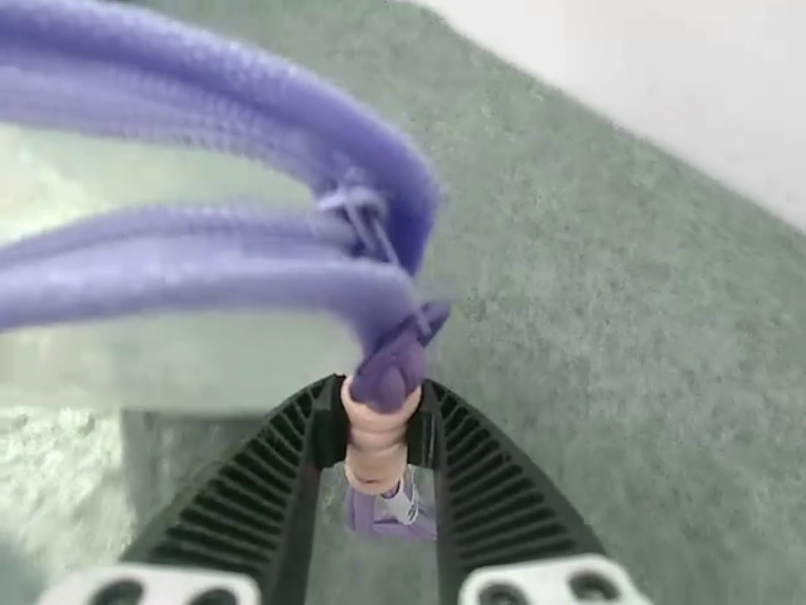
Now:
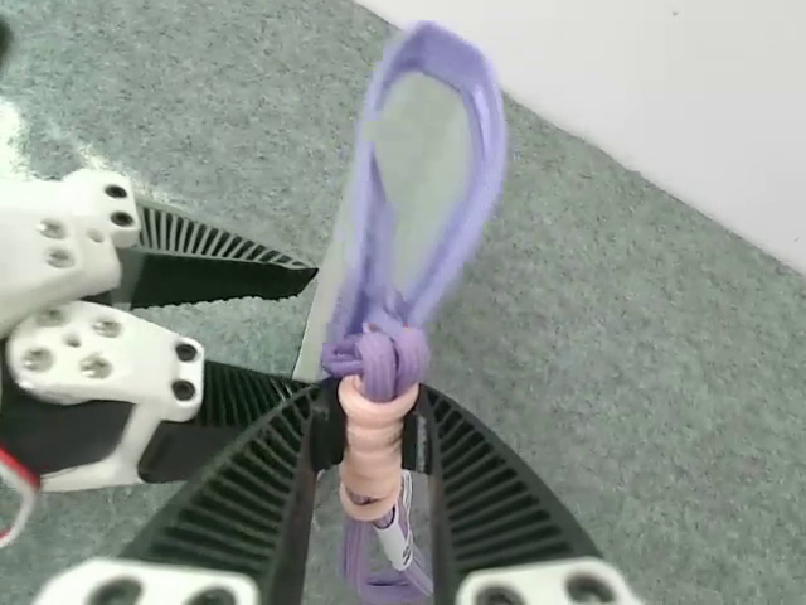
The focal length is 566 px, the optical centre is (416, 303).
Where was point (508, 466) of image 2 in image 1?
on the gripper
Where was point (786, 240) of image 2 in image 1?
out of view
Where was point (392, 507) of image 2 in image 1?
moved
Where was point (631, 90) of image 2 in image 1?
out of view
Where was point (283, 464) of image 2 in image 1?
on the gripper
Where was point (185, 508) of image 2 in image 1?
on the gripper
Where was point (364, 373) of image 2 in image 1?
moved
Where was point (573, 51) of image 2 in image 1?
out of view
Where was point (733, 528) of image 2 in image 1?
out of view
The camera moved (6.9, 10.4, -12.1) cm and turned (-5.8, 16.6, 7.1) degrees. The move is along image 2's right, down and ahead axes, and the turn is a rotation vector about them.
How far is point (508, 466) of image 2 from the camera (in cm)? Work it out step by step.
In image 1: it moves with the camera, so can't triangulate
Depth by eye: about 9.9 cm
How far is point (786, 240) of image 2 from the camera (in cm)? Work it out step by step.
In image 1: out of view, so can't triangulate
Depth by eye: about 52.8 cm
